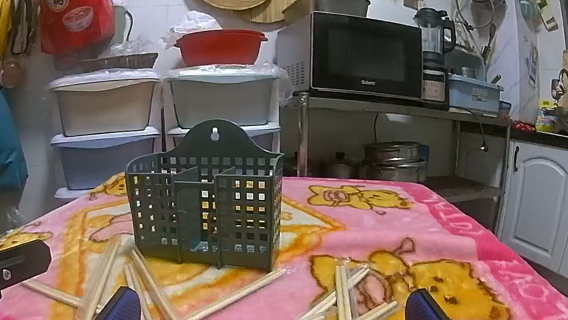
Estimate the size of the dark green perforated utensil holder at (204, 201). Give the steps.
Physical size ≈ 17.6 cm
Edges: (199, 262), (207, 121)
Size in the image = √((207 - 199)² + (262 - 121)²) = 141 px
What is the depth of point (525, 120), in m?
1.53
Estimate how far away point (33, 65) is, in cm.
92.3
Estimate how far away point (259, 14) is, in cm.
117.0
